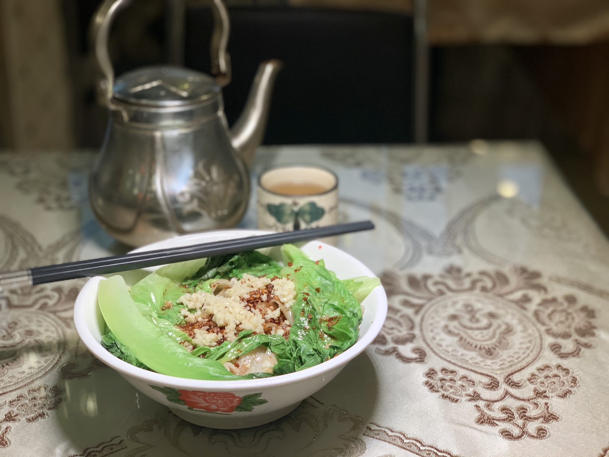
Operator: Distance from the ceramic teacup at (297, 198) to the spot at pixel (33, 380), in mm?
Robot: 242
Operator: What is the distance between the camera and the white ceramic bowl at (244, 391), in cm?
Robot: 47.3
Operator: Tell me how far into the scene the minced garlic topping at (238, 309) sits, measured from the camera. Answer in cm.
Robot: 53.2
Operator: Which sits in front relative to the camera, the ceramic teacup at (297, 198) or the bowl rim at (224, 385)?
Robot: bowl rim
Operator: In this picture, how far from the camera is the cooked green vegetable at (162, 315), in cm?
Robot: 54.4
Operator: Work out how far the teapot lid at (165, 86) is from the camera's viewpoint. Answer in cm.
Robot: 67.6
